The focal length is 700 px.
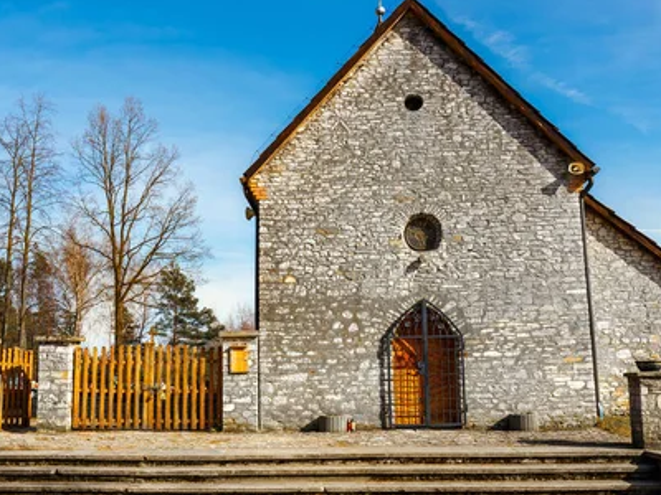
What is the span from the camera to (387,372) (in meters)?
14.5

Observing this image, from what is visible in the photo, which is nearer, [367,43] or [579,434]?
[579,434]

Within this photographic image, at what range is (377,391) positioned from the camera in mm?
14428

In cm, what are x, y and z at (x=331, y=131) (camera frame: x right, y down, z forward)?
(1, -258, 1547)

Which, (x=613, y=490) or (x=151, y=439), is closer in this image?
(x=613, y=490)

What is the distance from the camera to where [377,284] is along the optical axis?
48.5ft

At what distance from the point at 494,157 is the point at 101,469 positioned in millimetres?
10200

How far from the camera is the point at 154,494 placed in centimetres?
906

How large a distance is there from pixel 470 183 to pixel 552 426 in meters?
5.20

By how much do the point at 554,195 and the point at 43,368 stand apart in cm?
1106

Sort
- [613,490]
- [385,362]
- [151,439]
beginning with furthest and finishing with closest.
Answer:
[385,362] > [151,439] > [613,490]

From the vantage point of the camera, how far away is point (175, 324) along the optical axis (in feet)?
156

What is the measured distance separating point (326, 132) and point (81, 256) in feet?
72.4

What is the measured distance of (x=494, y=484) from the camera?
950cm

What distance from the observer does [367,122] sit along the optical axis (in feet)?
50.8

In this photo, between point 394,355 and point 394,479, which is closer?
point 394,479

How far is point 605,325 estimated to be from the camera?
15992 millimetres

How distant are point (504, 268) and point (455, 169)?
236 cm

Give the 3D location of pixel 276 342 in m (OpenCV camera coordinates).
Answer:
(-1.11, 1.95, 14.49)

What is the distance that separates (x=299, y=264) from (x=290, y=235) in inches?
27.0

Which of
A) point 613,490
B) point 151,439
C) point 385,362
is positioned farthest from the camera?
point 385,362

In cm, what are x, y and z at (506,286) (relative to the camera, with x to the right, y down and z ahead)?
(364, 80, 1485)

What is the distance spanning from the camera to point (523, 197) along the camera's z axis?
15.2m
